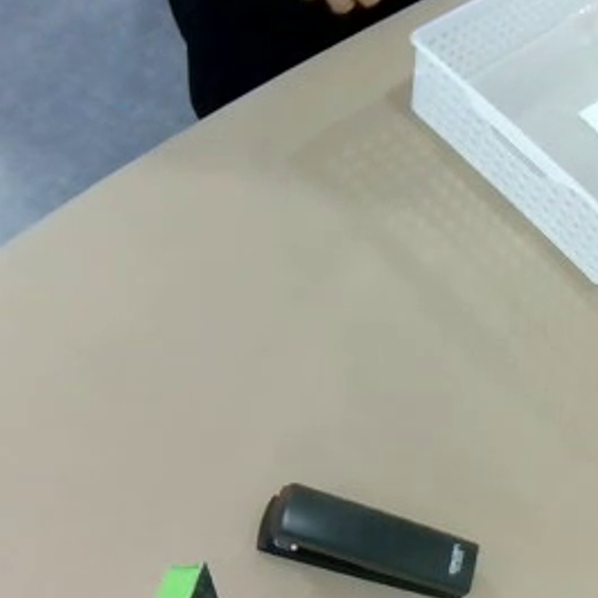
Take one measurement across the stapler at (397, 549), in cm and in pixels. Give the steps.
True span ≈ 11.5 cm
Endpoints: (265, 514), (472, 570)
Span in pixels = √((472 - 265)² + (570 - 514)²) = 214 px
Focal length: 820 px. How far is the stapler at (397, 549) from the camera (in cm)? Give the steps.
Depth = focal length × true span / span in pixels = 820 × 11.5 / 214 = 44.1 cm
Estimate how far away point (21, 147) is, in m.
1.604
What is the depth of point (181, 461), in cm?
46.6
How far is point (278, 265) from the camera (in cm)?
52.9
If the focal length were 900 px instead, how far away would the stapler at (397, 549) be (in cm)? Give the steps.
Depth = focal length × true span / span in pixels = 900 × 11.5 / 214 = 48.4 cm
